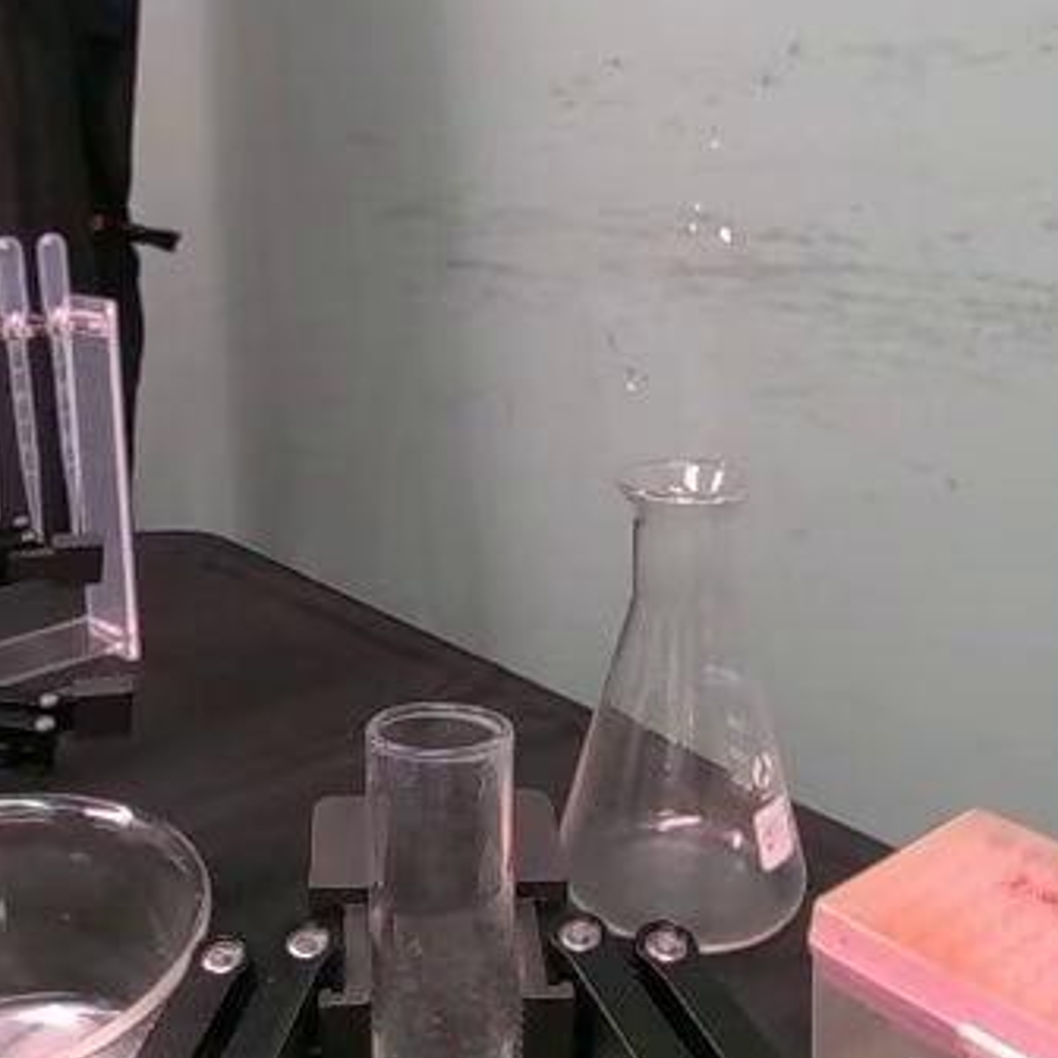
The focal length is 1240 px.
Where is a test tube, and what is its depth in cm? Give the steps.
Location: (467, 905)
Edges: (371, 896), (516, 892)
Size in pixels = sqrt((516 - 371)^2 + (896 - 892)^2) = 145 px
Actual size ≈ 1.7 cm
Depth = focal length * actual size / size in pixels = 1240 * 1.7 / 145 = 14.5 cm
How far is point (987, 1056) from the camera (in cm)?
29.7
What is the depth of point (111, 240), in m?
1.241
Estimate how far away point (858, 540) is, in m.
0.767
